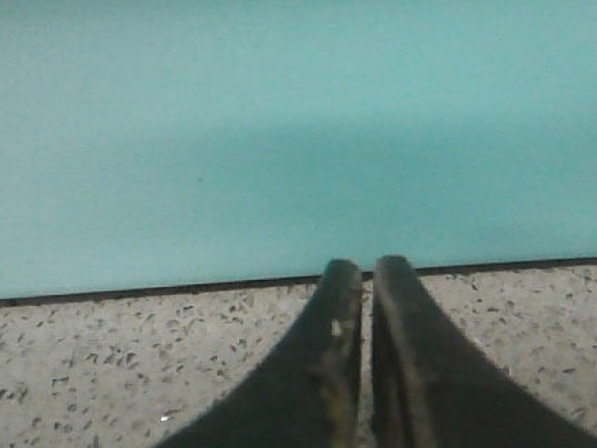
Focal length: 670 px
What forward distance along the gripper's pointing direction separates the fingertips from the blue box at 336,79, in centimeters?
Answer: 3.5 cm
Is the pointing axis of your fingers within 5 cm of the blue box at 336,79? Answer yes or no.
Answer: yes
